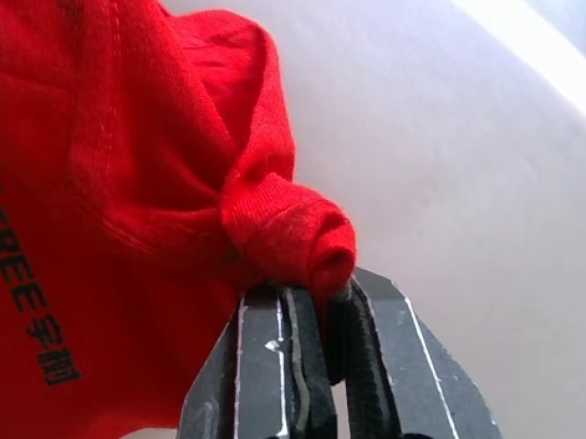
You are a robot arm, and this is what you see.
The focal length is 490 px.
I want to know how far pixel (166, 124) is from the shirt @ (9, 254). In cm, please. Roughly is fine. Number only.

5

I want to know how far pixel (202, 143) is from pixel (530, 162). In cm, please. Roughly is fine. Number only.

13

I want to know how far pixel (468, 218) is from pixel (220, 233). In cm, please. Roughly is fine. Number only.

11

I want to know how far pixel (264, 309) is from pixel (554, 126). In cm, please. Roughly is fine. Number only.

16

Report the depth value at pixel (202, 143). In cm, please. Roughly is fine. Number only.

10

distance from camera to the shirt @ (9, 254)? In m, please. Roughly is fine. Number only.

0.11

